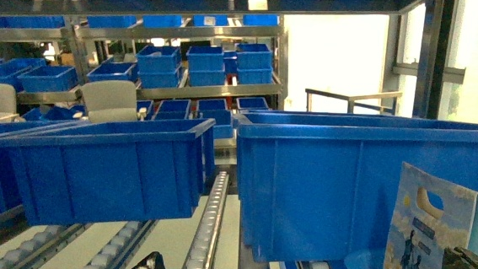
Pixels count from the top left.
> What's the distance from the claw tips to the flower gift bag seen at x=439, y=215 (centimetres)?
22.6 centimetres.
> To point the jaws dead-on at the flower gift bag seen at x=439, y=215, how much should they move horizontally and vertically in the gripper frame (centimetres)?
Right by 12.9 centimetres; down by 9.7 centimetres.
